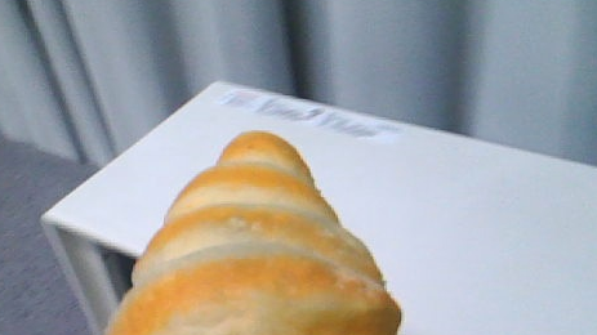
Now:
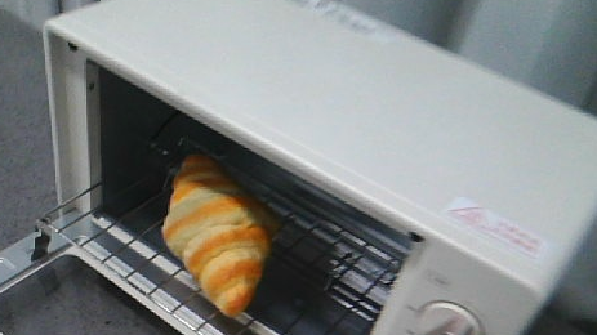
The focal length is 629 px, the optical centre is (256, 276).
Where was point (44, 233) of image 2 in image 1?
out of view
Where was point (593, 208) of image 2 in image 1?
out of view
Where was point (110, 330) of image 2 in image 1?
out of view
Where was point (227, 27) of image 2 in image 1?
hidden
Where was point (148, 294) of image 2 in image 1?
out of view
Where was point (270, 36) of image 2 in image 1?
hidden
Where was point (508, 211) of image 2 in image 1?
out of view
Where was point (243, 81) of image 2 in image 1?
hidden
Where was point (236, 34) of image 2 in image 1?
hidden
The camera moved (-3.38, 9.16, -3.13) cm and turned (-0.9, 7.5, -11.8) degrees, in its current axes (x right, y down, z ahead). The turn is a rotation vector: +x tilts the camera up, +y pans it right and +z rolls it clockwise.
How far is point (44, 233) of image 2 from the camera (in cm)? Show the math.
In image 1: out of view, so can't triangulate
Depth ≈ 51.0 cm
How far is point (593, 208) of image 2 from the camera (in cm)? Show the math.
In image 1: out of view, so can't triangulate
Depth ≈ 36.3 cm
